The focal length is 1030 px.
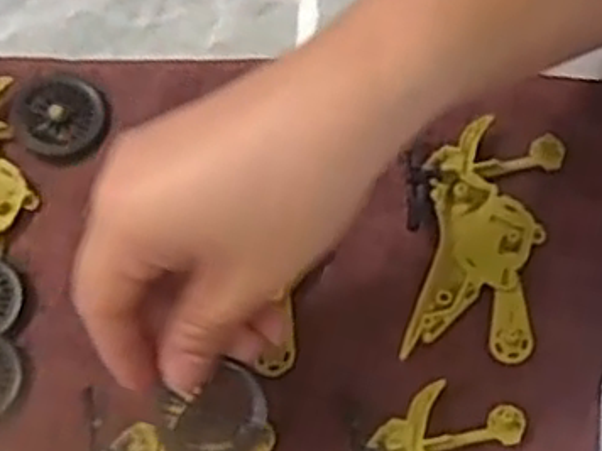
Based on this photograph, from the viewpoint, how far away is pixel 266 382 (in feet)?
1.277

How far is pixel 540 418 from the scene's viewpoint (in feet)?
1.230

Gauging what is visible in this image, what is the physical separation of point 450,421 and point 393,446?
0.077ft

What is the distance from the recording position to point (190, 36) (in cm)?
47.7

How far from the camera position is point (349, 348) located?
39.6 cm

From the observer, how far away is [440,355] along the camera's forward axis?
0.391 m

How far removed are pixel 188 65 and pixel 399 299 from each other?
0.147 metres

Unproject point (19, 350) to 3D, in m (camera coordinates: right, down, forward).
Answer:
(-0.107, 0.048, 0.407)

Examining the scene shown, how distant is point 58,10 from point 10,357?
0.560 ft

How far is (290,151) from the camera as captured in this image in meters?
0.309

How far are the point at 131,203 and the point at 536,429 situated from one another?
0.171 m

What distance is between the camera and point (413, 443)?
0.375 meters

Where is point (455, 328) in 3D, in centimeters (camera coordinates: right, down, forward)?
(6.0, 4.0, 39.6)

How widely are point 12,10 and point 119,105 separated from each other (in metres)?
0.079

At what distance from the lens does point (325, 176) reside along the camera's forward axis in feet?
1.016

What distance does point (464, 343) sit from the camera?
1.288 ft

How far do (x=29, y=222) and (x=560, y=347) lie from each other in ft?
0.723

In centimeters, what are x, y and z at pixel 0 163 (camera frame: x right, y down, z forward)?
(-12.3, -2.5, 44.2)
